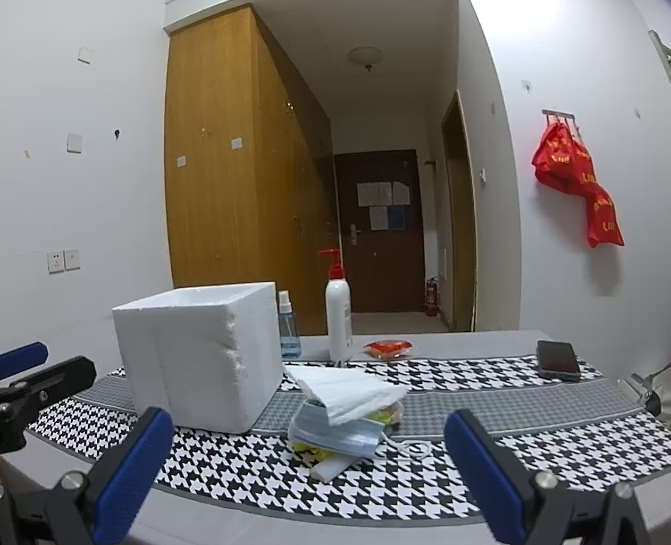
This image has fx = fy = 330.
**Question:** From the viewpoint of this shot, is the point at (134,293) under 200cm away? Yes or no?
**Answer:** yes

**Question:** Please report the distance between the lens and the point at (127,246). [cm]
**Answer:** 139cm

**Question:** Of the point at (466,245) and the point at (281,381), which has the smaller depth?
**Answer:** the point at (281,381)

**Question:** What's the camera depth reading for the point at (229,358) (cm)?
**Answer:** 33cm

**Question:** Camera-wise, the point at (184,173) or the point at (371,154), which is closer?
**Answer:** the point at (184,173)

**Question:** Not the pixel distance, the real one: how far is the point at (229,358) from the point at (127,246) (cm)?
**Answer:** 142cm

